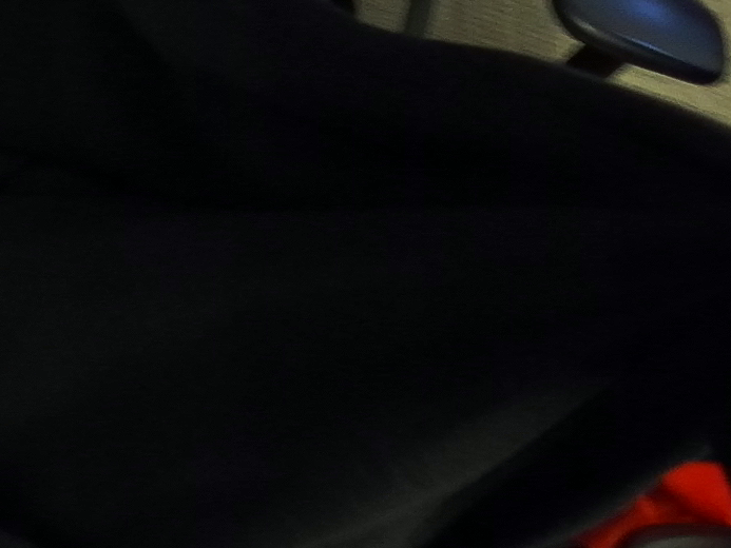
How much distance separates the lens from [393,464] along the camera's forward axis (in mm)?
157

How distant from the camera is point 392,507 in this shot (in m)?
0.159

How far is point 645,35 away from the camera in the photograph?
1.125 meters

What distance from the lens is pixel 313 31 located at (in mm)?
170
